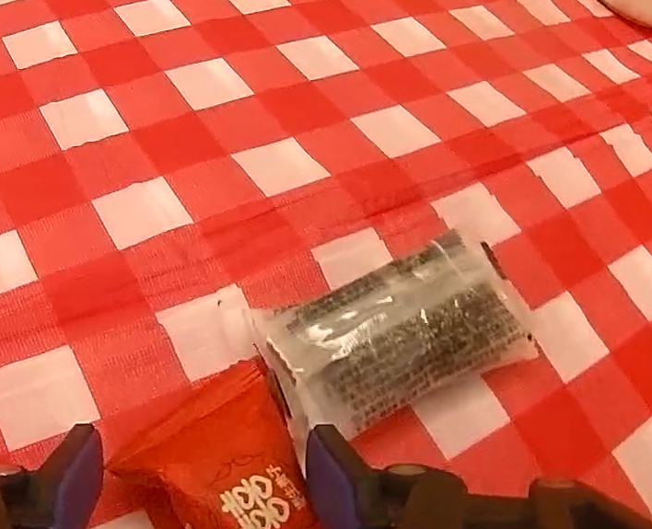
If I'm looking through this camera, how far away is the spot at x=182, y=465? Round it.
0.15 metres
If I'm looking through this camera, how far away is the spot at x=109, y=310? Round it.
0.20 metres
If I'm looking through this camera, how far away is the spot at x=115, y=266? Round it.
0.21 metres
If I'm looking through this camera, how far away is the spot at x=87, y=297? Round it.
0.20 metres
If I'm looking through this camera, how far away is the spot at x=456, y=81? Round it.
0.31 metres
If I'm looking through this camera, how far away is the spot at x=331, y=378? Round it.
0.18 metres
